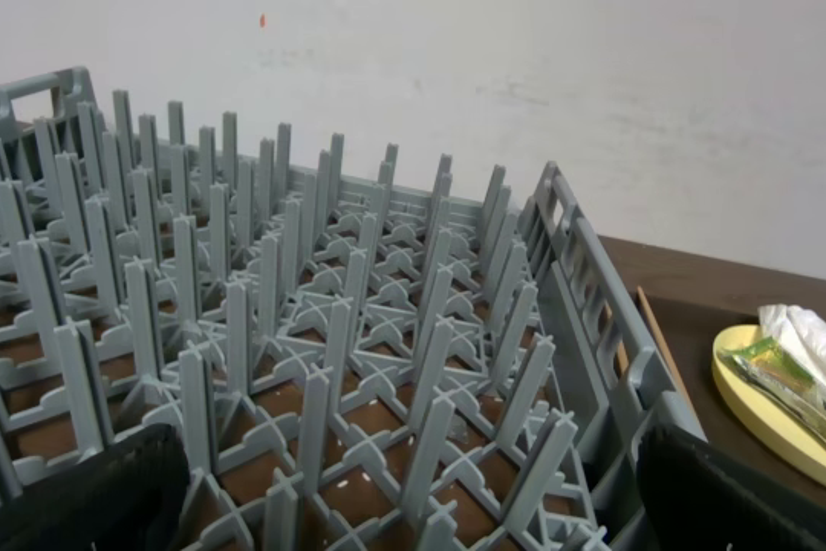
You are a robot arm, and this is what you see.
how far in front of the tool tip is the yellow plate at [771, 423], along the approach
0.210 metres

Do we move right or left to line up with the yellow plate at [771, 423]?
right

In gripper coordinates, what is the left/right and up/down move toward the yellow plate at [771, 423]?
0.272 metres to the right, 0.186 metres down

